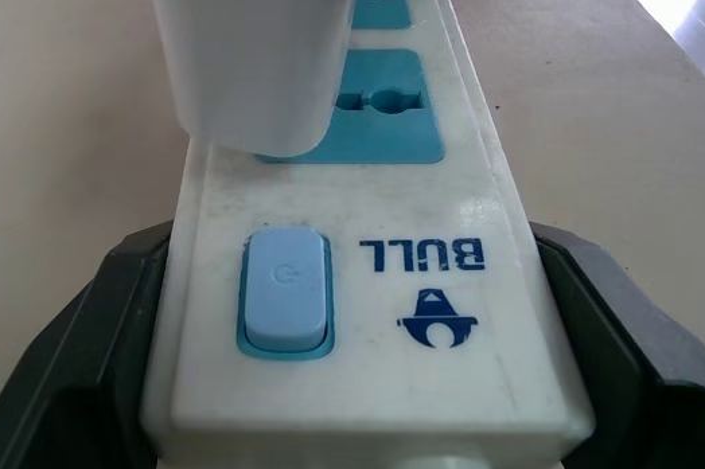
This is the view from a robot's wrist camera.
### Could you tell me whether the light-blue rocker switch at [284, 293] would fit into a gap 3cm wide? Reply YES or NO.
YES

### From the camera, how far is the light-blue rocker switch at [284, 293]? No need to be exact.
approx. 7cm

